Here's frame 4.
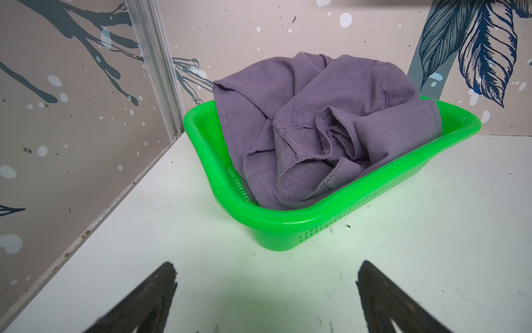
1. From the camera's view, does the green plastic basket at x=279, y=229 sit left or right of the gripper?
right
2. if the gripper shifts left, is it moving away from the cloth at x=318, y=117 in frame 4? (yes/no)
yes
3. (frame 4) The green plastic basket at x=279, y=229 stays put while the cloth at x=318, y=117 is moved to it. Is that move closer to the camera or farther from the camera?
closer
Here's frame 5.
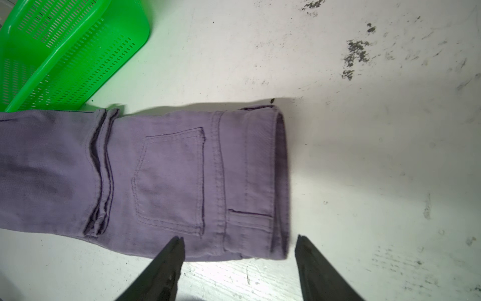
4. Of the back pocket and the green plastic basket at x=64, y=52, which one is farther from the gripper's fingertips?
the green plastic basket
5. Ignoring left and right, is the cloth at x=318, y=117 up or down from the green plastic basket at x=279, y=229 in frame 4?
up
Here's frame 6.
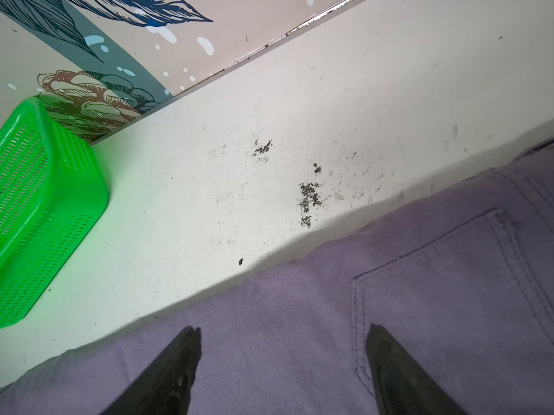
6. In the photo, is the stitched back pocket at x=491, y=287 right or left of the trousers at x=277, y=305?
right
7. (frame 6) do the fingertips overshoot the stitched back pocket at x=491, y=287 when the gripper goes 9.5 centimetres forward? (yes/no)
yes
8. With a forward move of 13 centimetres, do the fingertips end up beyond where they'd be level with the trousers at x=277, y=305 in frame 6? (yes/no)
yes
